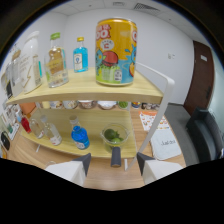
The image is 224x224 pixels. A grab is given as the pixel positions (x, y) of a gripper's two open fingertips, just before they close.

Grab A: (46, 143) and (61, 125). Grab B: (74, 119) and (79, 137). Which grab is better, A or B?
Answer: B

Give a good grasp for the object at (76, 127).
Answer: [[64, 127], [89, 127]]

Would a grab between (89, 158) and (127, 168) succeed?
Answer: No

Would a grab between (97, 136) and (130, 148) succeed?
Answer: Yes

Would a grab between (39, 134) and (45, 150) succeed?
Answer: No

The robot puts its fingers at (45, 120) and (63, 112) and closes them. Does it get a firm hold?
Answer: No

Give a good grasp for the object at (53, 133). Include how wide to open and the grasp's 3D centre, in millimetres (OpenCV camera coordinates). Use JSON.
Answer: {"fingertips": [[39, 131], [57, 122]], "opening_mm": 60, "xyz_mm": [-164, 36, 176]}

